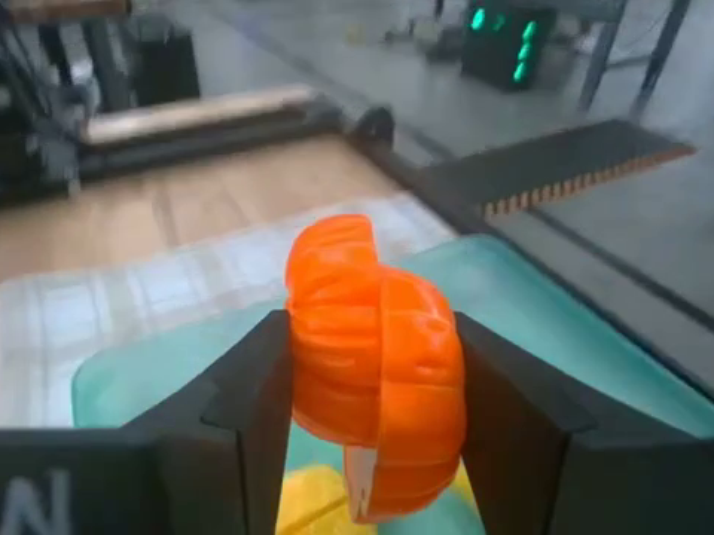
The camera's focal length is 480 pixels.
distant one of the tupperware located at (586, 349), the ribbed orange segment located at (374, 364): the tupperware
